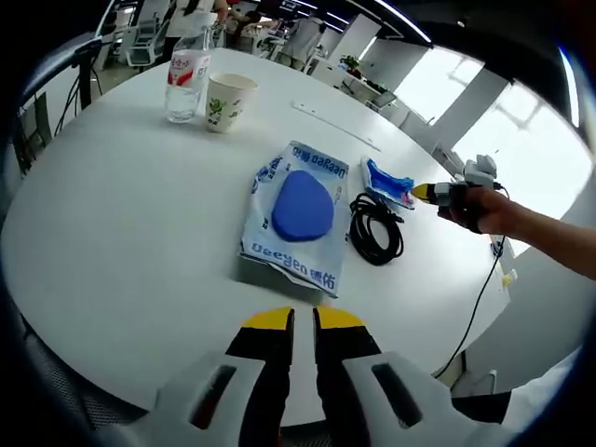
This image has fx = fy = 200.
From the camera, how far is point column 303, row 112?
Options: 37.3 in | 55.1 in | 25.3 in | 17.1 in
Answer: 17.1 in
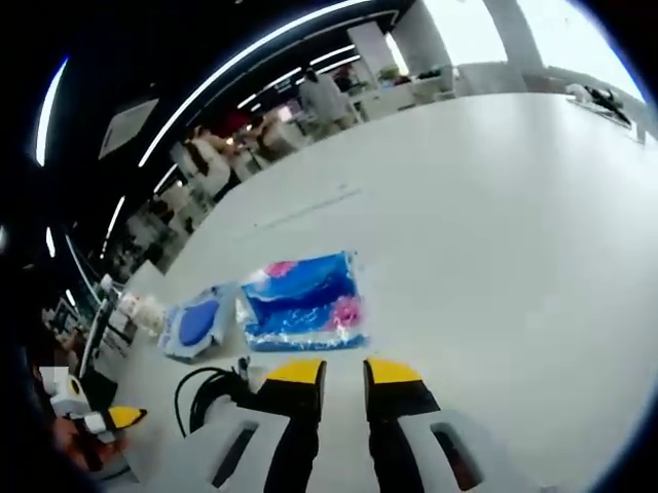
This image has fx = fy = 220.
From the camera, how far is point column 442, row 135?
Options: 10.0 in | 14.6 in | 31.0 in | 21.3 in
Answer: 14.6 in
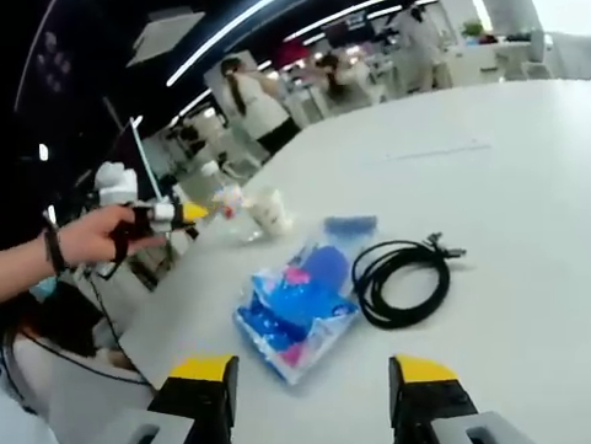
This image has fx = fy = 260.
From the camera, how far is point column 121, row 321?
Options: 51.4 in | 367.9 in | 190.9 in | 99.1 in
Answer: 51.4 in
